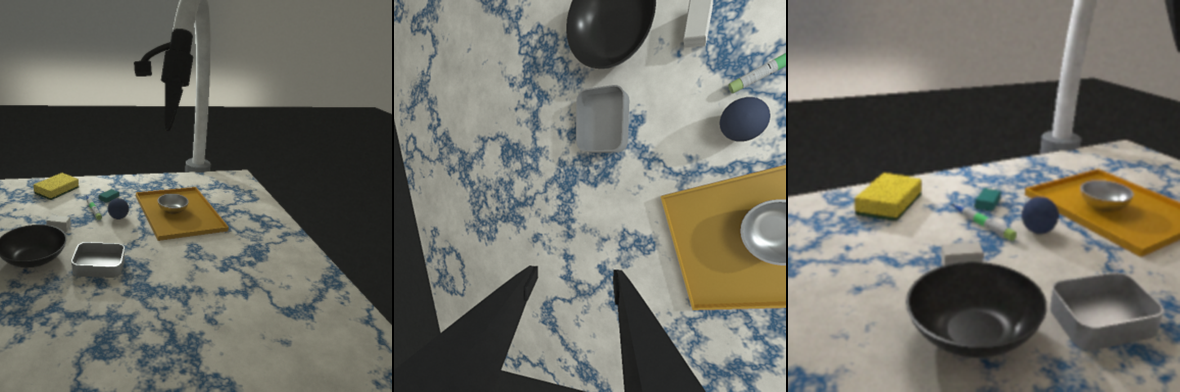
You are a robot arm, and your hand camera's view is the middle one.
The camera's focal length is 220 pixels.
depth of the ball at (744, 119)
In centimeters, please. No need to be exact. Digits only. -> 27
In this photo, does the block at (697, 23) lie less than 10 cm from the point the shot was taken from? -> No
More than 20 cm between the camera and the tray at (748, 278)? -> Yes
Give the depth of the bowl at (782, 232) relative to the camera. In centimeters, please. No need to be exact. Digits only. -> 30
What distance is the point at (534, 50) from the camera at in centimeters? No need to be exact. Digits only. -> 46
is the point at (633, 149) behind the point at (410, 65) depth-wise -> No
